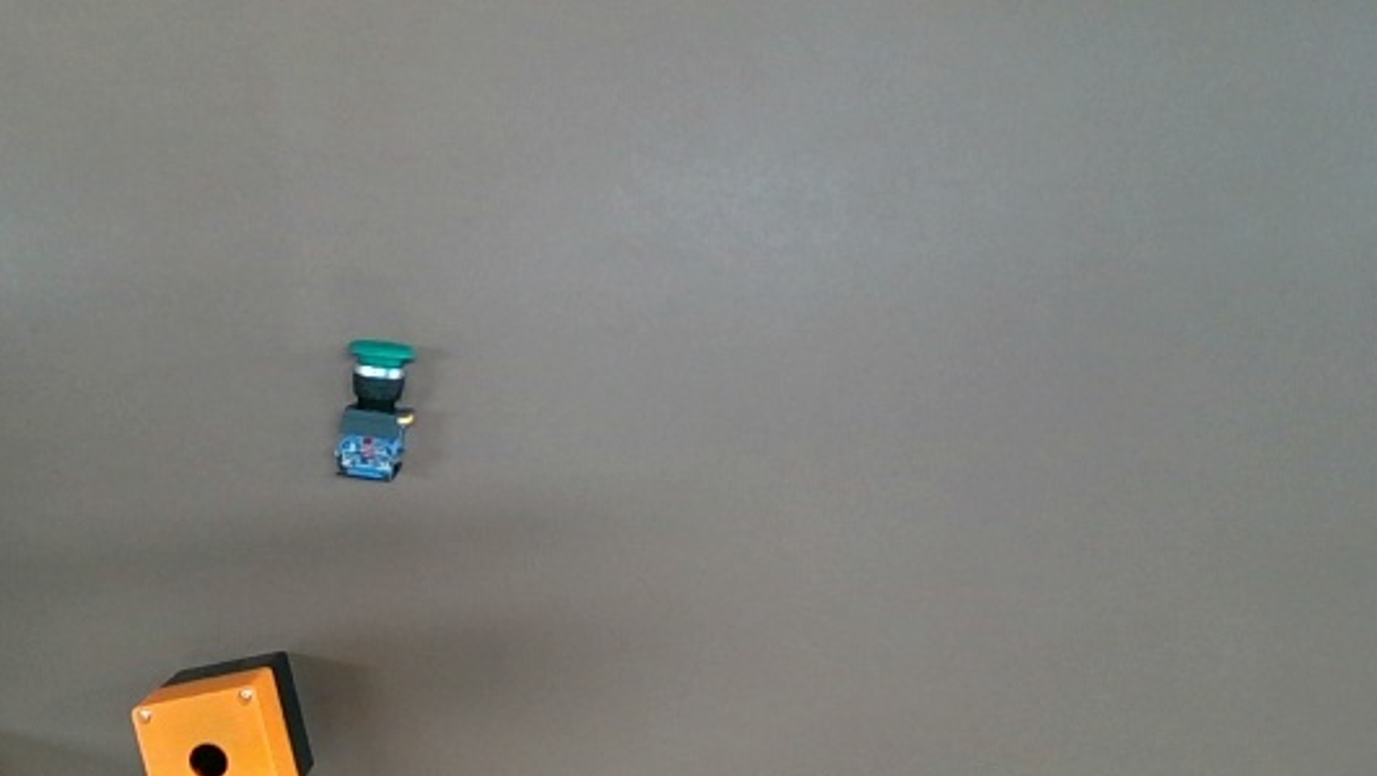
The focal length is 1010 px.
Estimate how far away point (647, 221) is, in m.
0.589
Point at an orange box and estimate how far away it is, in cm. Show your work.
Pixel: (224, 730)
Edge pixels: (145, 762), (304, 727)
Size in the image = √((304 - 145)² + (762 - 727)²) = 163 px
True size ≈ 9.0 cm
Distance = focal length · true size / size in the image = 1010 · 9.0 / 163 = 55.8 cm
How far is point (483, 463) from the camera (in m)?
0.605
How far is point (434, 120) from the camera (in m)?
0.582
